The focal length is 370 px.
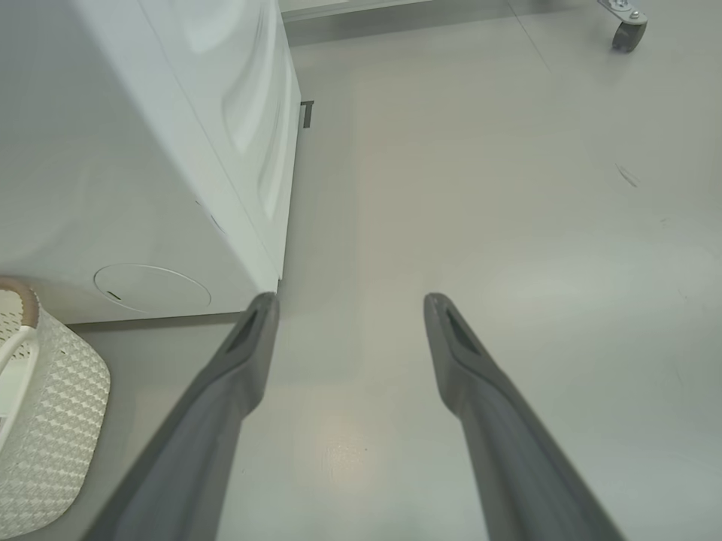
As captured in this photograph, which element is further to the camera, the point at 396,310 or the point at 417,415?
the point at 396,310

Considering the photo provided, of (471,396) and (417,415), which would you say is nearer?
(471,396)

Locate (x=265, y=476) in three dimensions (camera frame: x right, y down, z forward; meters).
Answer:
(-0.095, 0.200, 0.335)

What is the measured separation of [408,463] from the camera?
0.333m

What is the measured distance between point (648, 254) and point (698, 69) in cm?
46.0

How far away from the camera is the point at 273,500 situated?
1.055 feet

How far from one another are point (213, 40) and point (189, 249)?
178mm

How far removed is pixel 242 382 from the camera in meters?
0.080

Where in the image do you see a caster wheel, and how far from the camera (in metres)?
[629,33], 0.696 metres

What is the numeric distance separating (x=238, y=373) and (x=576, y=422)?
1.199ft

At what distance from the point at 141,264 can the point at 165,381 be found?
0.524 ft

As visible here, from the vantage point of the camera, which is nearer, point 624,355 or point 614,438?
point 614,438

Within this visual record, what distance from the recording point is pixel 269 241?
0.424 m

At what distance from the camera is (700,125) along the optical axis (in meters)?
0.575

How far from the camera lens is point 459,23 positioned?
86.7cm

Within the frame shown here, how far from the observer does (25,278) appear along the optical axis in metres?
0.328

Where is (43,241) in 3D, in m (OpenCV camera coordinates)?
(-0.270, -0.026, 0.289)

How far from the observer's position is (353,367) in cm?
39.6
